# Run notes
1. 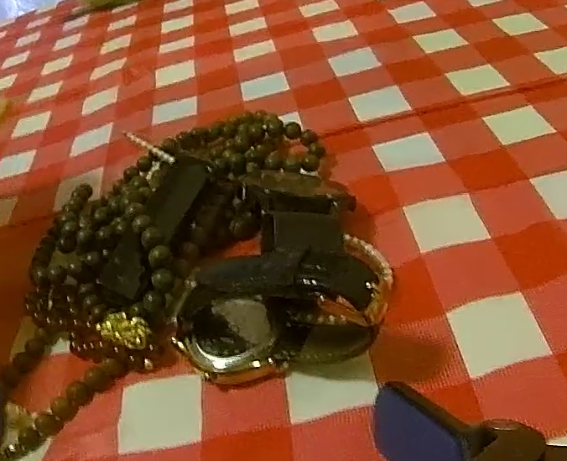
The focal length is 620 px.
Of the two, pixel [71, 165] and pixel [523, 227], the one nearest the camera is pixel [523, 227].
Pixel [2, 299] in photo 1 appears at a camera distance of 0.262 m.
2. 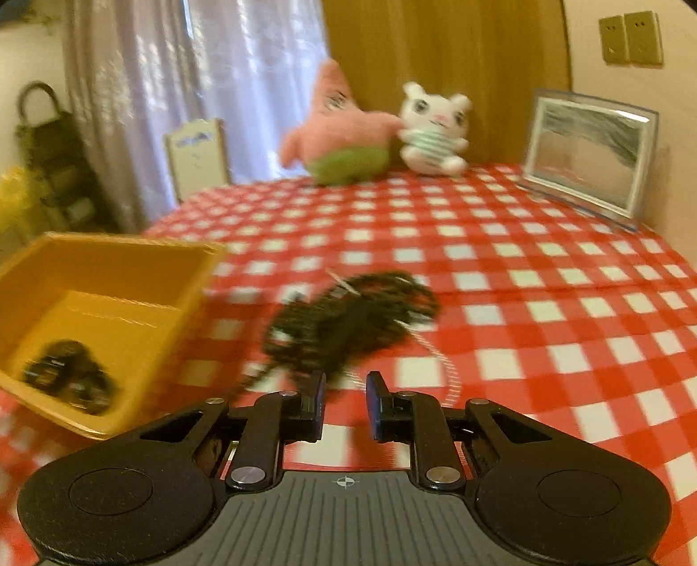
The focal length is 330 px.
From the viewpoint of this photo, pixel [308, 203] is 0.538 m away.
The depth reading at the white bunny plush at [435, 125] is 0.525 m.
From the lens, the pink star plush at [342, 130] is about 0.527 m away.
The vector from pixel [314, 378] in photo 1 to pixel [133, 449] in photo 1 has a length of 0.060 m.
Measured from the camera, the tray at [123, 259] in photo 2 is 0.292 m away.
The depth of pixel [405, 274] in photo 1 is 0.217 m.
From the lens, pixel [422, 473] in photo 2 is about 0.056 m away.
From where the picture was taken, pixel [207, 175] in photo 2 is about 1.481 m away.
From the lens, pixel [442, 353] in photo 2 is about 0.218 m away.
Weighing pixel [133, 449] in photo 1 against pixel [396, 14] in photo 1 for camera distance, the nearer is pixel [133, 449] in photo 1.
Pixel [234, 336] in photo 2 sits 0.269 m from the camera.
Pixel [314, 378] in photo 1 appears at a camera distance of 0.191 m.
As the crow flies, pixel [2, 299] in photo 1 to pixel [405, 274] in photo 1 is 0.175 m.
